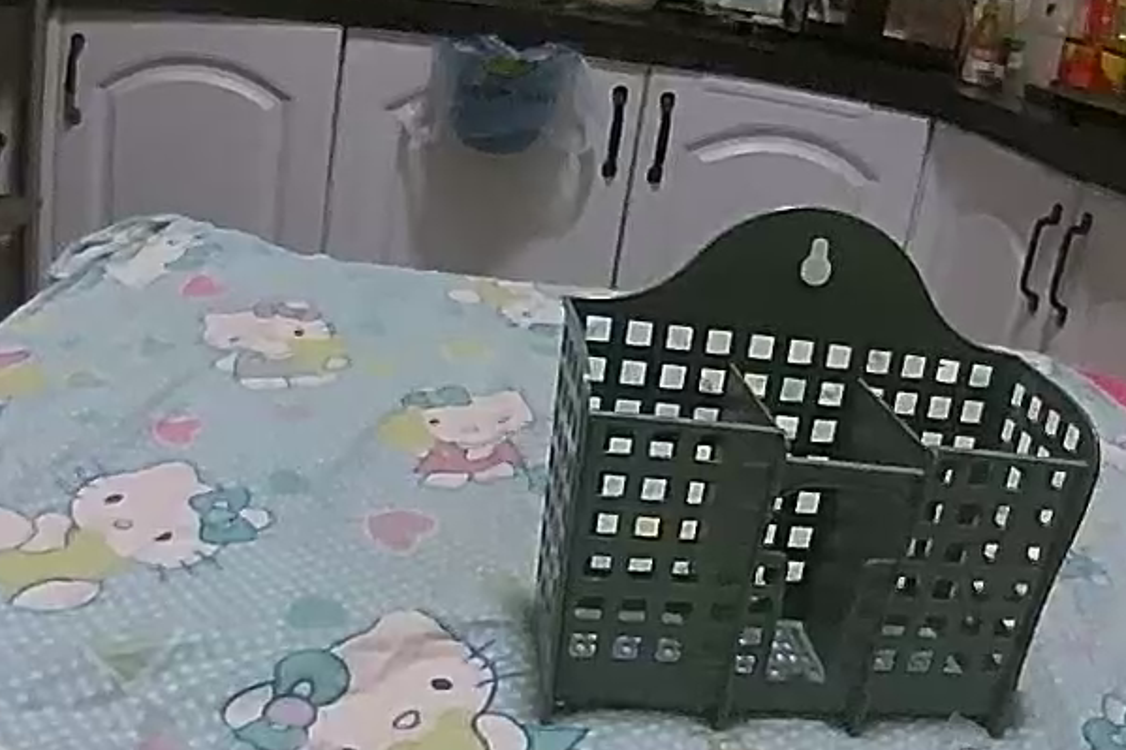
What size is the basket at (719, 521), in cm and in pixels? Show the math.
True span ≈ 17.5 cm
Opposite edges: (800, 715), (845, 217)
Span in pixels = √((845 − 800)² + (715 − 217)²) = 500 px
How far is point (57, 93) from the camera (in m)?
1.426
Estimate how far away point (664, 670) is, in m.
0.378
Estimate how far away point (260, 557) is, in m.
0.434
